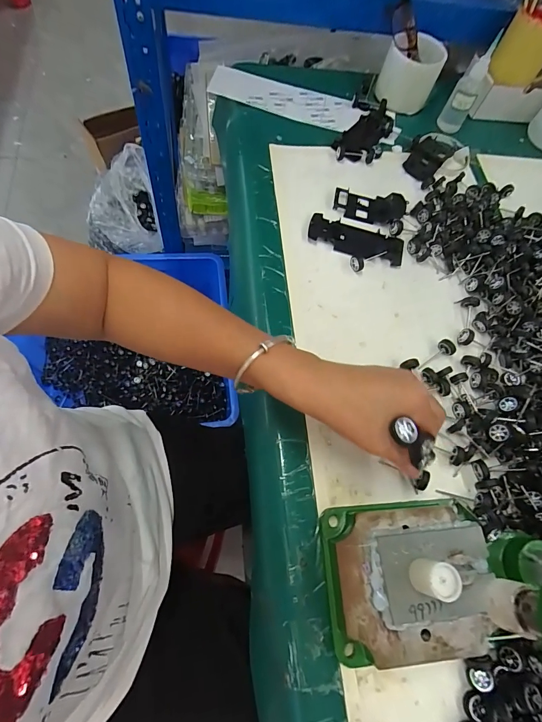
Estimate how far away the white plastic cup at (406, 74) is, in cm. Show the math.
Opposite edges: (427, 34), (390, 110)
Physical size ~ 13.2 cm
Size in pixels = sqrt((427 - 390)**2 + (110 - 34)**2) = 85 px
Focal length ~ 360 px
Depth = focal length * physical size / size in pixels = 360 * 13.2 / 85 = 55.9 cm
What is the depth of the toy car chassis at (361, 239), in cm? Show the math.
Opposite edges: (307, 232), (401, 262)
Physical size ~ 12.8 cm
Size in pixels = sqrt((401 - 307)**2 + (262 - 232)**2) = 99 px
Depth = focal length * physical size / size in pixels = 360 * 12.8 / 99 = 46.5 cm
